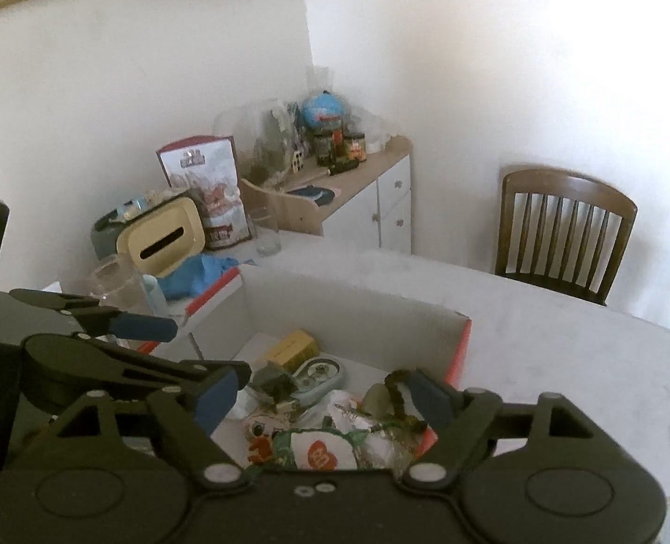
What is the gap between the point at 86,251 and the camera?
1.925 ft

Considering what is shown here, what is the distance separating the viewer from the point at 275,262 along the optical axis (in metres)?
0.62

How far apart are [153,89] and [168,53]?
101 mm

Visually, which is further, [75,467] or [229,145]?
[229,145]

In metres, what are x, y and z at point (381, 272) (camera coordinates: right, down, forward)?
(0.074, 0.000, 0.555)

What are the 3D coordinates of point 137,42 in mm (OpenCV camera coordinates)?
(-426, -513, 546)

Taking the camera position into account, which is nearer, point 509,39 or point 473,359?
point 473,359

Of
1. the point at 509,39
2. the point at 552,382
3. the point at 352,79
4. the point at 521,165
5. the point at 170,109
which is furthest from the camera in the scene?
the point at 352,79

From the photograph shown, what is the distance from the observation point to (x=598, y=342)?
1.203 feet

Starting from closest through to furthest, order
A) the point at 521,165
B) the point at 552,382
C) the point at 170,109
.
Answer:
1. the point at 552,382
2. the point at 170,109
3. the point at 521,165

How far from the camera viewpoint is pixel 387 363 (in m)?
0.38

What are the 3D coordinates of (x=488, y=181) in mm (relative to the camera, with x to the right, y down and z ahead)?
(503, -301, 1040)

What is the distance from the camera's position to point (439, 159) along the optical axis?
109.0 cm

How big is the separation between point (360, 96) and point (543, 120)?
0.61 meters

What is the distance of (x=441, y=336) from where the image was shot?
318mm

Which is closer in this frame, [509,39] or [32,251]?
[32,251]

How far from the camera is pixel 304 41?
1020 mm

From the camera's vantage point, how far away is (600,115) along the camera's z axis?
72.5cm

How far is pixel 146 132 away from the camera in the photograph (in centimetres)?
65.0

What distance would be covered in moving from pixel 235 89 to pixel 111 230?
1.840ft

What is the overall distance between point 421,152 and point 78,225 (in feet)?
3.35

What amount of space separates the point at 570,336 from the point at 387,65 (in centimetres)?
98.2

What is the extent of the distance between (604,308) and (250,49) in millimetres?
1046
